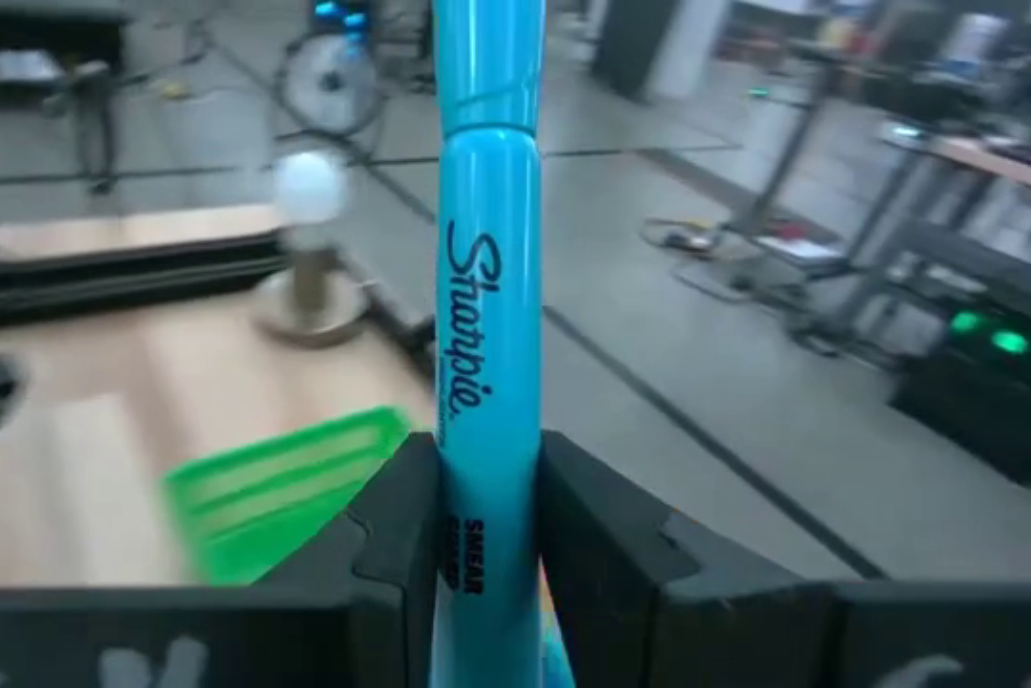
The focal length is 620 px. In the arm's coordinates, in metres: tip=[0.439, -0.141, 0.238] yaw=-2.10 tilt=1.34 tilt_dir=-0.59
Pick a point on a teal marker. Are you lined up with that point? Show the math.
Teal marker: at (485, 287)
Going straight down, the gripper lands at: (486, 453)
Gap right in the picture ≈ -0.009 m
Gap up in the picture ≈ -0.001 m
Picture right, in the arm's axes = (cos(yaw), sin(yaw)) = (cos(-2.10), sin(-2.10)) = (-0.505, -0.863)
Picture up, in the arm's axes = (-sin(yaw), cos(yaw)) = (0.863, -0.505)
Move = gap right * picture right + gap up * picture up = -0.009 * (-0.505, -0.863) + (-0.001) * (0.863, -0.505) = (0.004, 0.008) m
Target = tip + move = (0.439, -0.141) + (0.004, 0.008) = (0.443, -0.133) m
Distance to move = sqrt(0.004^2 + 0.008^2) = 0.009 m
Lined up (within 0.02 m)? 0.009 < 0.02, so yes
